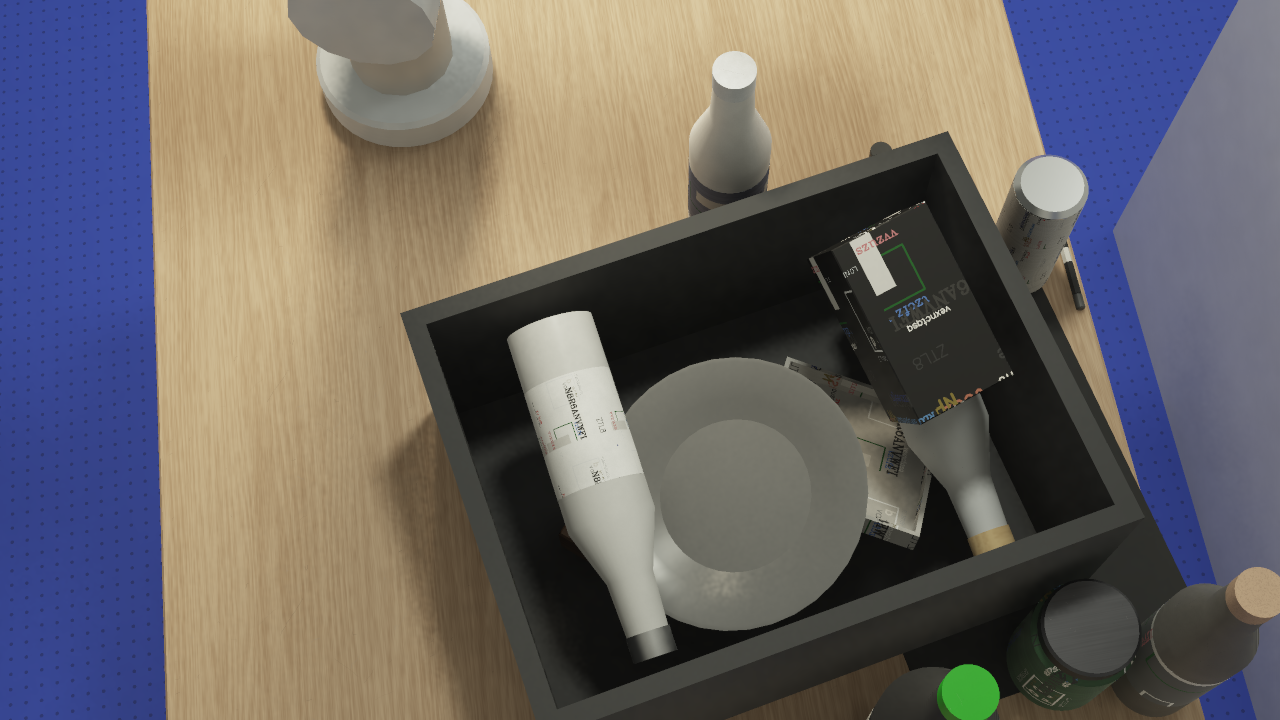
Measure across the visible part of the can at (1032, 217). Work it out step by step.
Physical size ≈ 5.1 cm
Edge pixels: (1004, 204), (1068, 235)
Size in pixels = √((1068 − 1004)² + (235 − 204)²) = 71 px
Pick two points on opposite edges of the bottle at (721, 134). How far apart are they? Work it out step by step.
Physical size ≈ 5.7 cm
Edge pixels: (690, 134), (770, 134)
Size in pixels = 770 − 690 = 80 px
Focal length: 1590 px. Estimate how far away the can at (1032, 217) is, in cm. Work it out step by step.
Distance from the camera = focal length × physical size ÷ size in pixels = 1590 × 5.1 ÷ 71 = 114.2 cm
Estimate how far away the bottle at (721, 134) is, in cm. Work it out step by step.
Distance from the camera = focal length × physical size ÷ size in pixels = 1590 × 5.7 ÷ 80 = 113.3 cm
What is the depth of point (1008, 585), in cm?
104.2
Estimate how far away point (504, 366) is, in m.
1.165
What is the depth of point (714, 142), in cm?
111.7
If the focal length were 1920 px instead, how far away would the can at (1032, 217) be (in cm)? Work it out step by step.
Distance from the camera = focal length × physical size ÷ size in pixels = 1920 × 5.1 ÷ 71 = 137.9 cm
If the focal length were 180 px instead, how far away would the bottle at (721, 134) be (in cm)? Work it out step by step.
Distance from the camera = focal length × physical size ÷ size in pixels = 180 × 5.7 ÷ 80 = 12.8 cm
